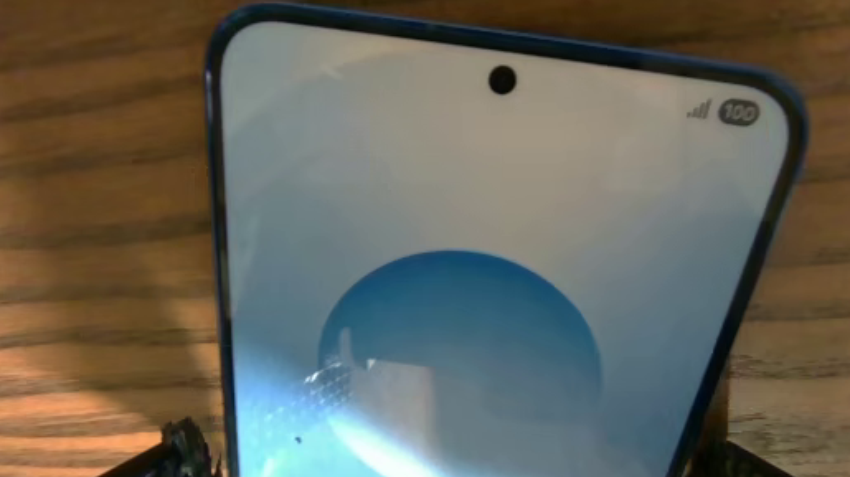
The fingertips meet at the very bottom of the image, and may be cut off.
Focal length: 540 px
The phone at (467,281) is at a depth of eight centimetres.
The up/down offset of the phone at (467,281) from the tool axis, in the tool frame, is four centimetres up.
